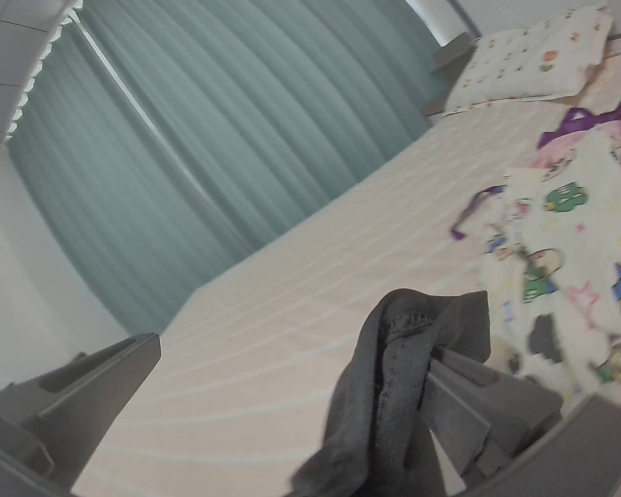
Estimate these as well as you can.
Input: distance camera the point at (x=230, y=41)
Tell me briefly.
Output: The camera is separated from the point at (x=230, y=41) by 97.6 centimeters.
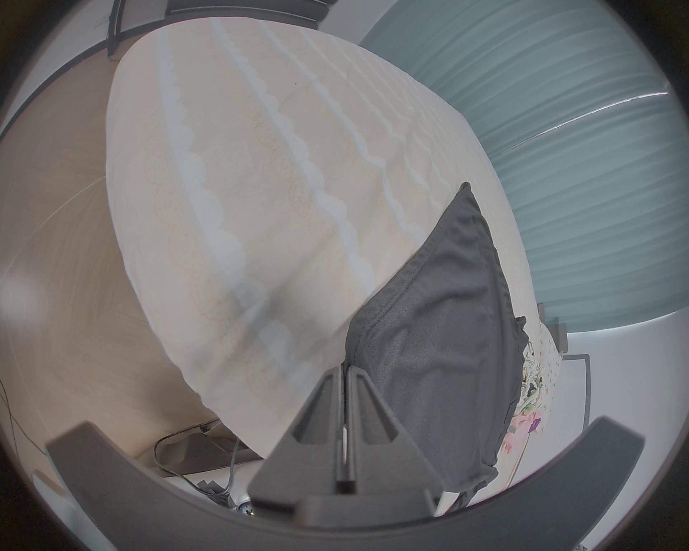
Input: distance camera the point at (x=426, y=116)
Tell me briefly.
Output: The camera is separated from the point at (x=426, y=116) by 32.4 centimeters.
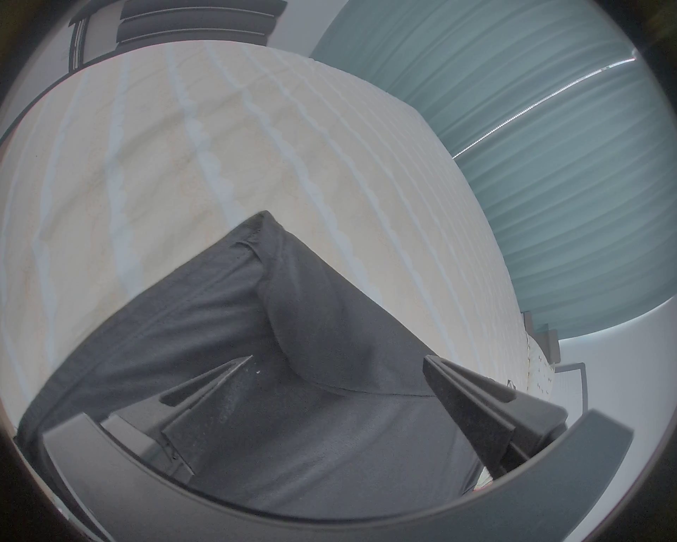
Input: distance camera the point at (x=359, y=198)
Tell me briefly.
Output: The camera is separated from the point at (x=359, y=198) by 20.2 centimeters.
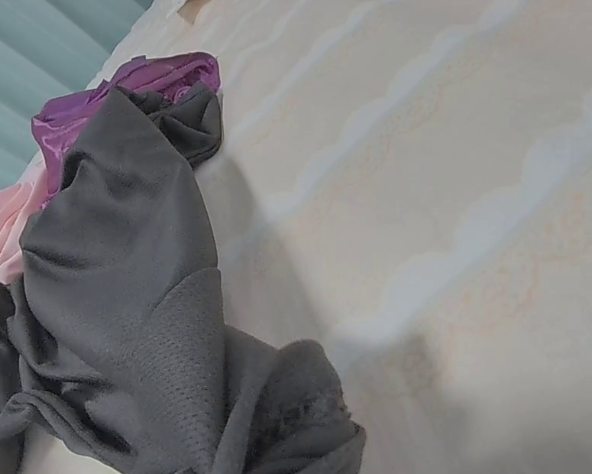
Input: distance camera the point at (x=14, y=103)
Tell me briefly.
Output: The camera is separated from the point at (x=14, y=103) by 120.5 centimeters.
